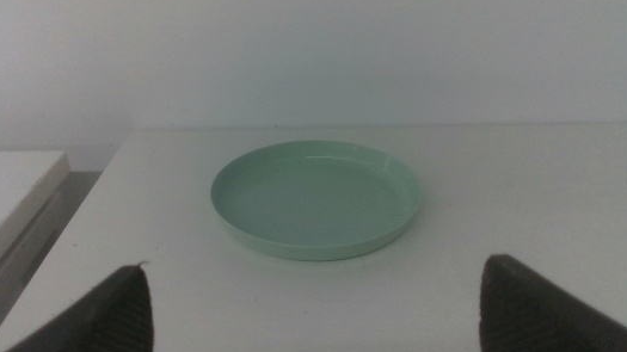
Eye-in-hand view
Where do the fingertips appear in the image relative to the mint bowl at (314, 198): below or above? The fingertips appear below the mint bowl at (314, 198) in the image.
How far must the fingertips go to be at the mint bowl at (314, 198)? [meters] I'd put it at 0.364 m.
